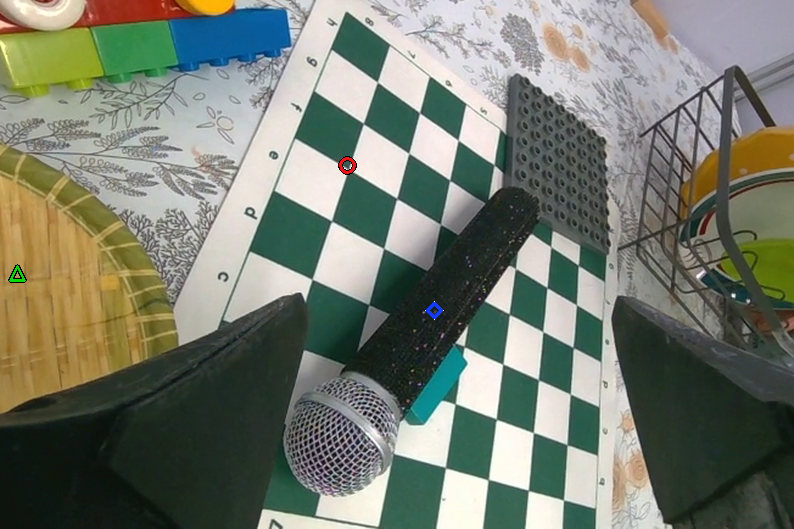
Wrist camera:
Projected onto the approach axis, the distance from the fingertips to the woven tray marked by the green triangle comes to 1.3 inches.
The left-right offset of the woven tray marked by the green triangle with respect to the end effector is 6.4 inches to the left.
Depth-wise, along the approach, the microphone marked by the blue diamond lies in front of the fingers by 2.8 inches.
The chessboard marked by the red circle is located 7.6 inches from the end effector's fingertips.
